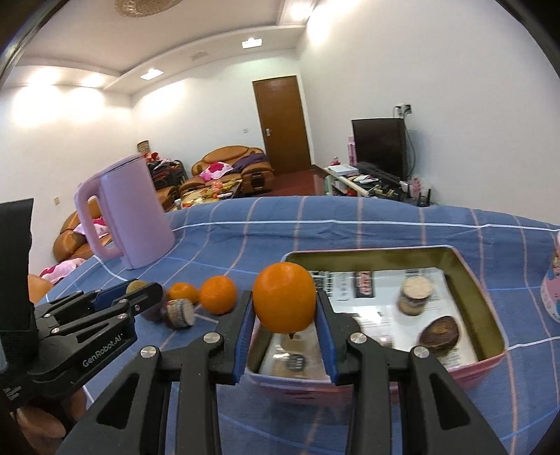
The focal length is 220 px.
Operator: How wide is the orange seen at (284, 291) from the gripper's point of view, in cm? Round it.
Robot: 3 cm.
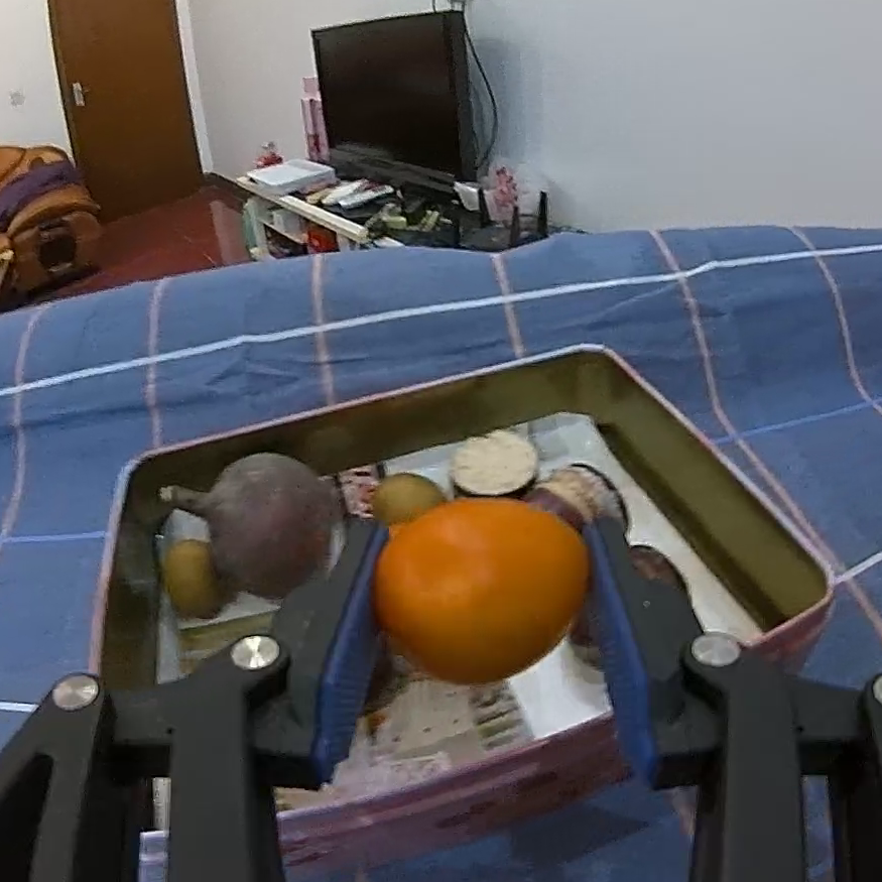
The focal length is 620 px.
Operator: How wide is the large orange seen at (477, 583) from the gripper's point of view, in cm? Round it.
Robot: 3 cm.
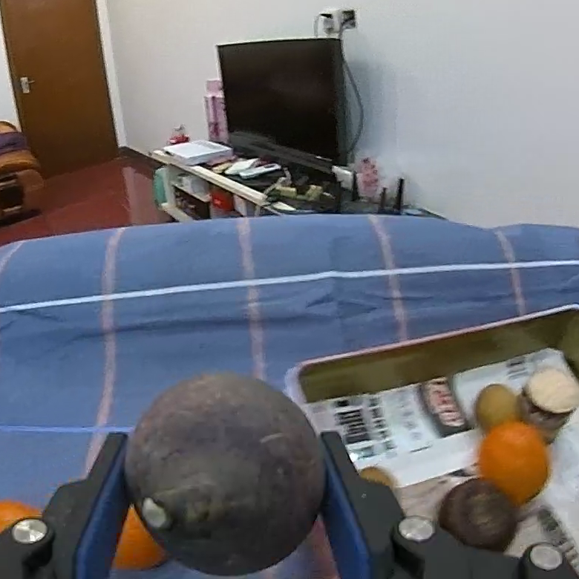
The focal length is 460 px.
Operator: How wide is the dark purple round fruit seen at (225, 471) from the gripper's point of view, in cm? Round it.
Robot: 4 cm.
